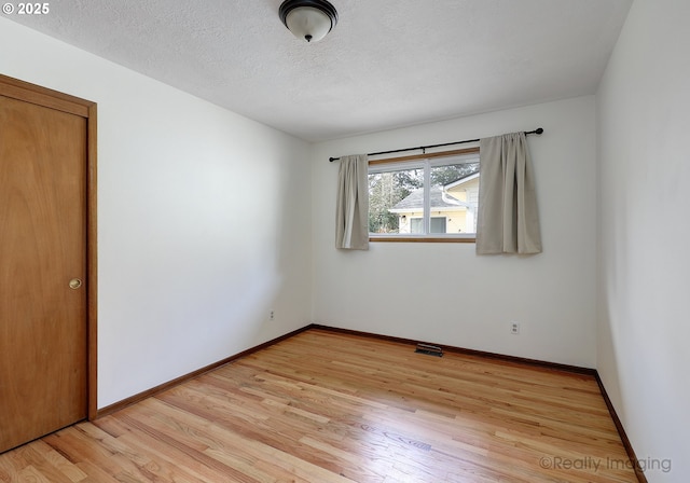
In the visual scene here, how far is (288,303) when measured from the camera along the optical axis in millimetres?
4086

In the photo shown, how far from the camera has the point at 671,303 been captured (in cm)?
128

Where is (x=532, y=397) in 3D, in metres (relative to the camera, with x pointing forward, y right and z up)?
(2.52, 1.48, -1.23)

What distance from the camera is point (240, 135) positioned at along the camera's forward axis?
11.2 ft

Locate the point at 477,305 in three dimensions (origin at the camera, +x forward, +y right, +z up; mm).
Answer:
(3422, 1417, -688)

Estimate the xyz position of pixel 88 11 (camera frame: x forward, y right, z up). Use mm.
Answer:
(1804, -1448, 1302)

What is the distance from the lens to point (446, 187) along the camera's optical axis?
366 centimetres

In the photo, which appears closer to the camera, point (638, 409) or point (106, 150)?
point (638, 409)

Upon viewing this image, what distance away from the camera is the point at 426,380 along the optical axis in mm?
2852

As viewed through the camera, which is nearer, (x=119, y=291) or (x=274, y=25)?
(x=274, y=25)

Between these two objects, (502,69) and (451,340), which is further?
(451,340)

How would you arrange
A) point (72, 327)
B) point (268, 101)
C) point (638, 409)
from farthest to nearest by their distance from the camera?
point (268, 101)
point (72, 327)
point (638, 409)

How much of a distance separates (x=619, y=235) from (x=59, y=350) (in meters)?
3.74

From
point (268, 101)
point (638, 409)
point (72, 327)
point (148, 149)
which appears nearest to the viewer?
point (638, 409)

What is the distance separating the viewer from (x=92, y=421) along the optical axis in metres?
2.20

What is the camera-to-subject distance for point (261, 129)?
3.67 meters

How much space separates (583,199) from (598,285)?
0.78 m

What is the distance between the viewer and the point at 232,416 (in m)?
2.27

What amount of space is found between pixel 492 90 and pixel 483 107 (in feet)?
1.30

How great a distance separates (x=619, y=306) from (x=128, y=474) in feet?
10.2

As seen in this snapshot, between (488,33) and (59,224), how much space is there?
3.01 meters

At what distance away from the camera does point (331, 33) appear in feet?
6.59

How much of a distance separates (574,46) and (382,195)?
2.33 meters
